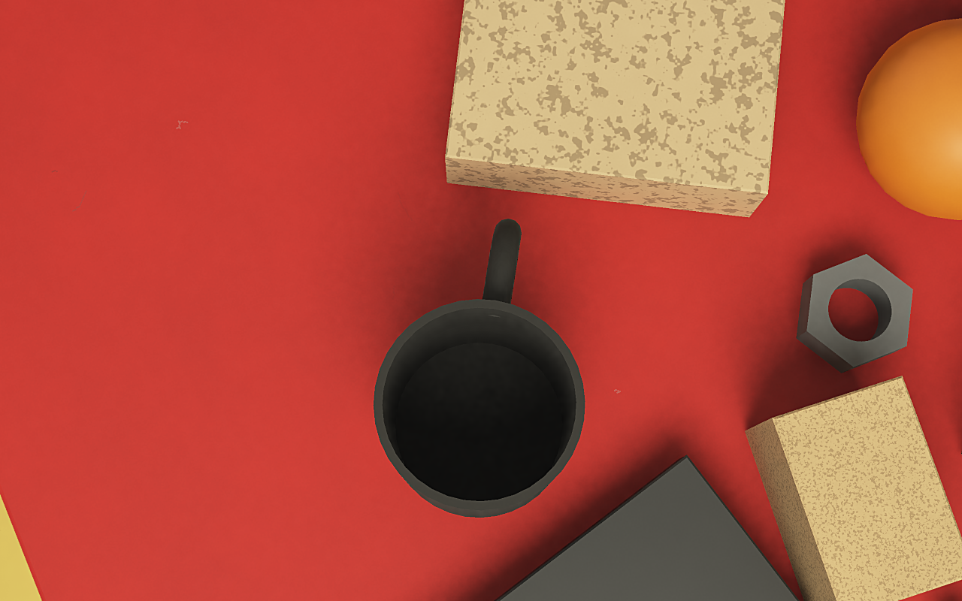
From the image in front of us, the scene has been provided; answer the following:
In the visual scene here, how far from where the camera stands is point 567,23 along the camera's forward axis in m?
0.60

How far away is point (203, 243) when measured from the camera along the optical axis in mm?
628

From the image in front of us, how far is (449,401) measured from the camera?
0.61 metres

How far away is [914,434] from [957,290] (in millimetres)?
93

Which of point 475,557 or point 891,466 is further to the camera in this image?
point 475,557

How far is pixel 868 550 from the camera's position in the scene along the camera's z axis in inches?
21.68

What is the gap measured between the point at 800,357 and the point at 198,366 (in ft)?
0.78

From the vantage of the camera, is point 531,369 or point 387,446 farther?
point 531,369

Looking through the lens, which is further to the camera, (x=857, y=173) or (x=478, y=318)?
(x=857, y=173)

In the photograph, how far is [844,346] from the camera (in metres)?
0.60

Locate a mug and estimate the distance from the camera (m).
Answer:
(480, 398), 0.614 m

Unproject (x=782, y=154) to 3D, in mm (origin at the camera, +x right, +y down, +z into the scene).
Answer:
(121, -59, 635)

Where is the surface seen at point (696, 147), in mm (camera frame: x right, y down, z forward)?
(81, -57, 591)

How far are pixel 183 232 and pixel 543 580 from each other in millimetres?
198

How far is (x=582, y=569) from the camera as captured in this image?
1.915 feet

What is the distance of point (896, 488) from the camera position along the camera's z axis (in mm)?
554

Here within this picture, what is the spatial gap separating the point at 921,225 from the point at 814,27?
0.302 feet

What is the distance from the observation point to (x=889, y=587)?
1.800 feet
